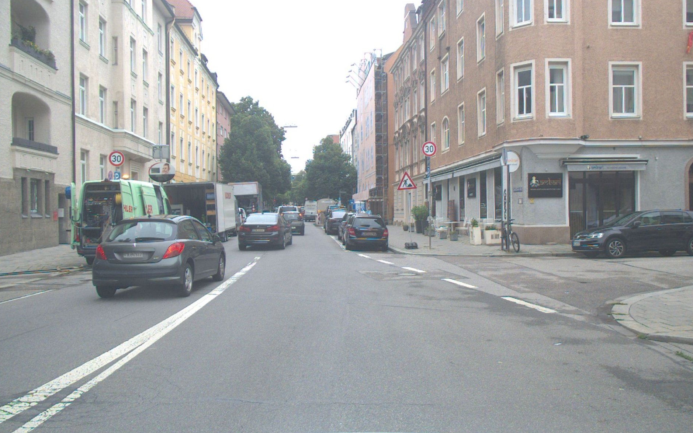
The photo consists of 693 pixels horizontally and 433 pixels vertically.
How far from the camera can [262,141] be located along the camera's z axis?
6971 cm

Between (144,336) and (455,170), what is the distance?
27.0m

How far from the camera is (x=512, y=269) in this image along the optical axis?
15357 millimetres

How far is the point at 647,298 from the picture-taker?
416 inches

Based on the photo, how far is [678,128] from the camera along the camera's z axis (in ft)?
77.0

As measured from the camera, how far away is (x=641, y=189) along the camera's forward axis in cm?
2345

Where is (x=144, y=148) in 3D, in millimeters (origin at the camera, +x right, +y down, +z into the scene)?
(-13033, -4205, 38535)

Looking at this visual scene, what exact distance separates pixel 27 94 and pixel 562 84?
21.0m

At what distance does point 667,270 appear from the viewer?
47.6 ft

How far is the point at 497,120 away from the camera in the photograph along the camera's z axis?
2480 centimetres

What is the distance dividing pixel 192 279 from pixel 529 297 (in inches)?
249

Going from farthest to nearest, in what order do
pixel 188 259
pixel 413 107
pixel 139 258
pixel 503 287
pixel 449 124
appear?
pixel 413 107, pixel 449 124, pixel 503 287, pixel 188 259, pixel 139 258

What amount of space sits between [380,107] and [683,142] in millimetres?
44600

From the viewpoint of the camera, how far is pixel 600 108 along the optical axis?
23300 mm

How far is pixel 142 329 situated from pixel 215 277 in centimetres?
542

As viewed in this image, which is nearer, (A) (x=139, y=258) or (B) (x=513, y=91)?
(A) (x=139, y=258)

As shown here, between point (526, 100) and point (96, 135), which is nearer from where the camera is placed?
point (526, 100)

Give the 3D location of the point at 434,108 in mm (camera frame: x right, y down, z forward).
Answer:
(5788, -6804, 39070)

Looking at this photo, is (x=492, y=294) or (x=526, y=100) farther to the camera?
(x=526, y=100)

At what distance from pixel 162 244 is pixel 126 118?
26.4m

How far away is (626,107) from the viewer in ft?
78.8

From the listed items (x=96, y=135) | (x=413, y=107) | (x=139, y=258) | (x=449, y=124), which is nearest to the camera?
(x=139, y=258)

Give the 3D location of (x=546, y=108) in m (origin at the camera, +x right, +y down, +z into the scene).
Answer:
(7.66, -3.94, 22.69)
